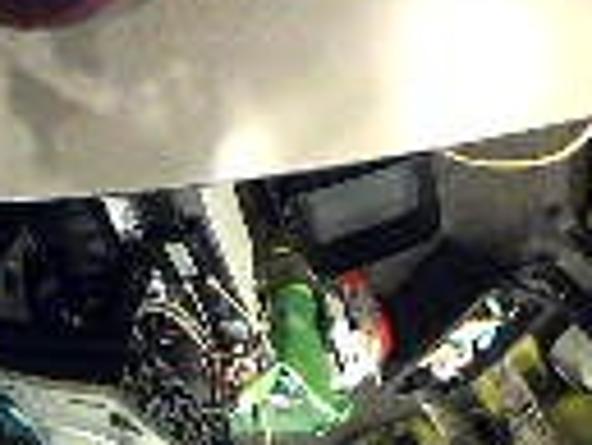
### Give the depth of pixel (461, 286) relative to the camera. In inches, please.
42.1 inches

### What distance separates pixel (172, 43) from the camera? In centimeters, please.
13.7 centimeters

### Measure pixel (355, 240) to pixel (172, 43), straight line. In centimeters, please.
95.0 centimeters

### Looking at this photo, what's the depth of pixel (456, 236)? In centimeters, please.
115.4 centimeters

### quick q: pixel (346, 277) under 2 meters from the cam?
yes

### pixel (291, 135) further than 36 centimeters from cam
no

